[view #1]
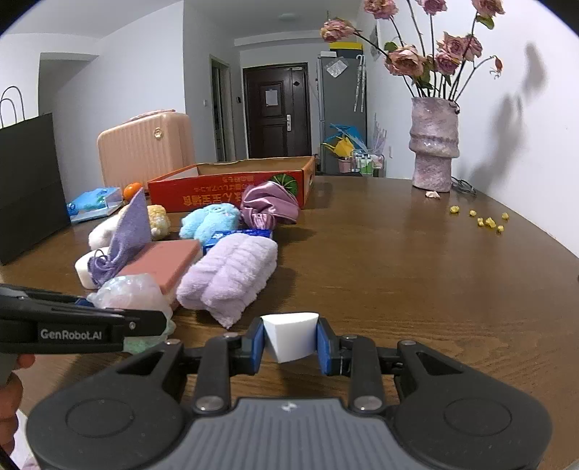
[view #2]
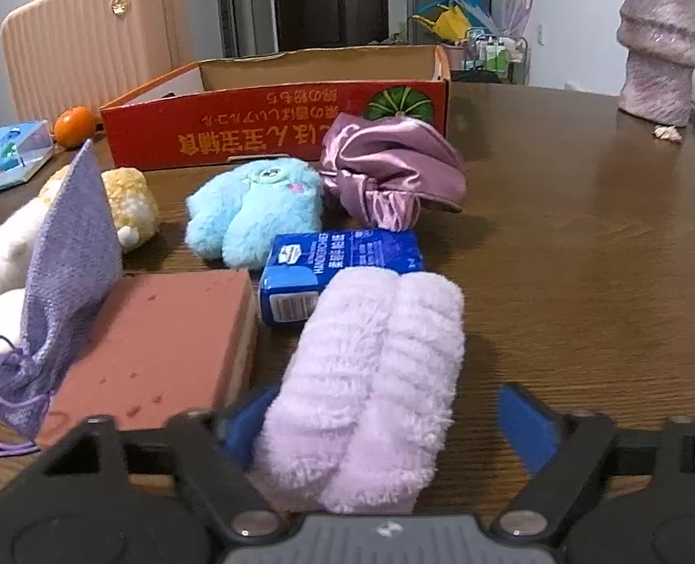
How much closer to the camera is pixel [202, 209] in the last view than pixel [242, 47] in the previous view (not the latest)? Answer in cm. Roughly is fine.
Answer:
344 centimetres
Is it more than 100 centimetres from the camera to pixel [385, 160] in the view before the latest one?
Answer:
yep
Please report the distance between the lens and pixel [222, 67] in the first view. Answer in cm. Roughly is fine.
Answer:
333 centimetres
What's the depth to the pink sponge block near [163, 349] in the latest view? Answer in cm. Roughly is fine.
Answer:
17 centimetres
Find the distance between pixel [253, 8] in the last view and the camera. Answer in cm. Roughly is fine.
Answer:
362 centimetres
